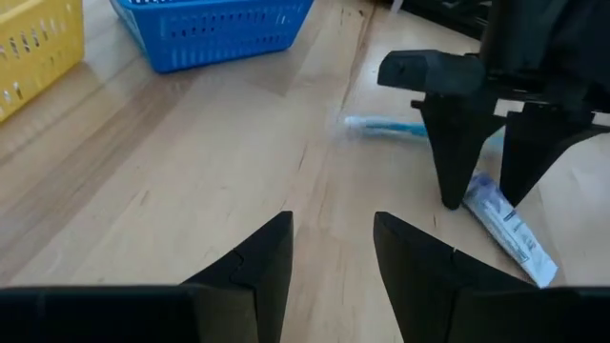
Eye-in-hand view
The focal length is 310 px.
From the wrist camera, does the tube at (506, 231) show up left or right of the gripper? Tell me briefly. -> right
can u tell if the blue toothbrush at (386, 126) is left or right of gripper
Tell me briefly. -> Right!
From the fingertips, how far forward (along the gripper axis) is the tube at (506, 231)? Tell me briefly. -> About 88 mm along the axis.
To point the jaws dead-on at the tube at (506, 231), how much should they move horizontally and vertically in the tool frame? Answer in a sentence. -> You'd move 126 mm right and 53 mm down.
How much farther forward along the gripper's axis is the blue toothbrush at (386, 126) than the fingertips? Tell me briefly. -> Approximately 156 mm.
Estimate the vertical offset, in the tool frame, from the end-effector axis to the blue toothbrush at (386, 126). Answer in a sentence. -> Move 6 mm up.
